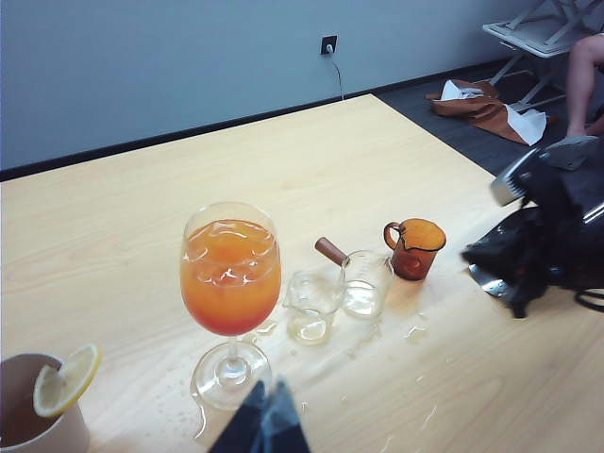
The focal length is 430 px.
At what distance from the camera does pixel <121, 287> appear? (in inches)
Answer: 19.7in
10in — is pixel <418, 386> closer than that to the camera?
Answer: No
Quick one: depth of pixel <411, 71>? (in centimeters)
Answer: 283.1cm
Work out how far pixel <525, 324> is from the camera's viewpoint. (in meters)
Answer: 0.521m
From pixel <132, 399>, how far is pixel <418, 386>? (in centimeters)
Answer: 28.3cm
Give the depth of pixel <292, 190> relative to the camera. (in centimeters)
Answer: 66.7cm
